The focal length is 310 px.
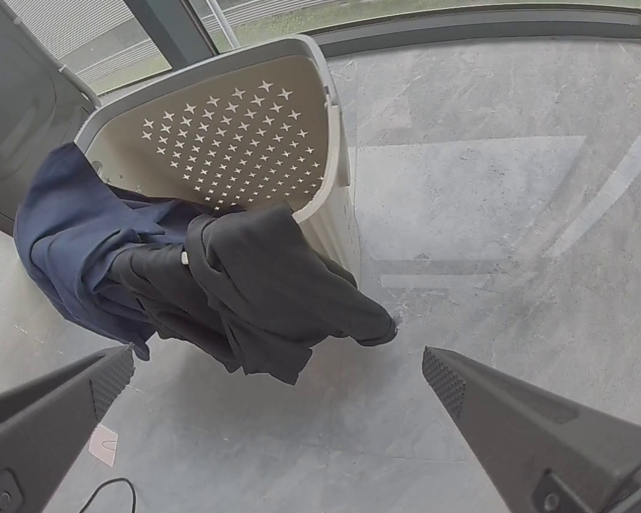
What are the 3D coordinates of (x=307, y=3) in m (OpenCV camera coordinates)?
(-0.013, -0.711, 0.699)

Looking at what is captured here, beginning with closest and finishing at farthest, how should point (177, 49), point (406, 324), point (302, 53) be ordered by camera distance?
point (302, 53) < point (406, 324) < point (177, 49)

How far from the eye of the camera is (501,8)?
645 mm

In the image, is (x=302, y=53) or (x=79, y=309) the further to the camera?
(x=302, y=53)

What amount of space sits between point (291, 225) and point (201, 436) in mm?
495

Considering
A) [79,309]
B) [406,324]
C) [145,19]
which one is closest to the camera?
[79,309]

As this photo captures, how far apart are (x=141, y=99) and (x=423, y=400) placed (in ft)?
1.988

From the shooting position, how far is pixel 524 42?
2.124ft

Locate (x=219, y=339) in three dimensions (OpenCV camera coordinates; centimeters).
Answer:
(-11.6, 10.0, 35.3)

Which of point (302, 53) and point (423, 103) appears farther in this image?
point (423, 103)

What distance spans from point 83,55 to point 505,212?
4.731 feet

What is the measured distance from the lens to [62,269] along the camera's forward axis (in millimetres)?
246

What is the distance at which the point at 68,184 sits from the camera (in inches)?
12.28

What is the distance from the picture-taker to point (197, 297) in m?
0.298

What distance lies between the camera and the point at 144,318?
0.326m

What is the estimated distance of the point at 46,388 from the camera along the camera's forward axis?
0.059 m

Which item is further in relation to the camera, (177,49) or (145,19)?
(177,49)

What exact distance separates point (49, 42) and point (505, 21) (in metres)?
1.588

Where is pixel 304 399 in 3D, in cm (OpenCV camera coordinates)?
(-2.0, 23.4, 49.5)

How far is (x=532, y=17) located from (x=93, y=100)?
3.942 feet

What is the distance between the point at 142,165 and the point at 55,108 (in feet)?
1.070

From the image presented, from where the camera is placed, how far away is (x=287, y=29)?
77.9 centimetres

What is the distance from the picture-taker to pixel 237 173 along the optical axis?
528mm
